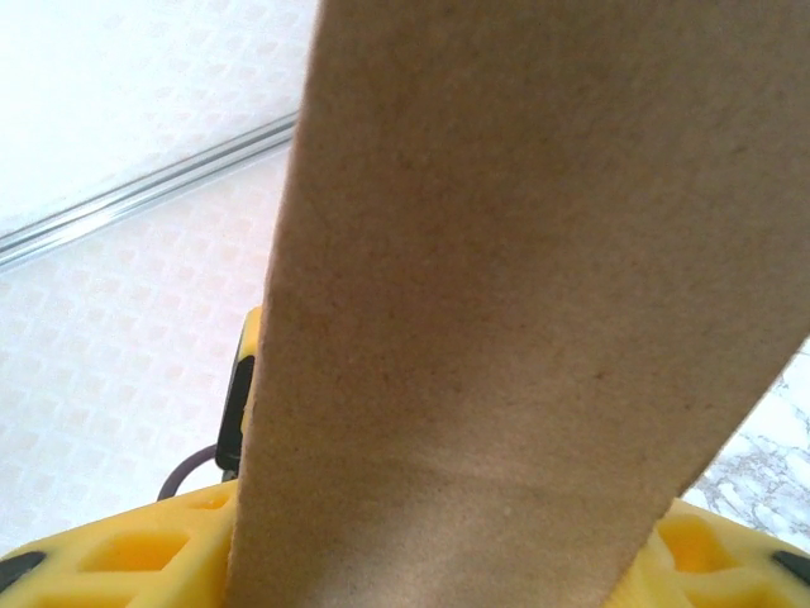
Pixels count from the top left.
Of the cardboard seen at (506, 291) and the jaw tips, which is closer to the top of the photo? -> the cardboard seen at (506, 291)
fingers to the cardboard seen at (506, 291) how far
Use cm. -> 5.8
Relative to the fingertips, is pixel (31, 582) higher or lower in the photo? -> lower
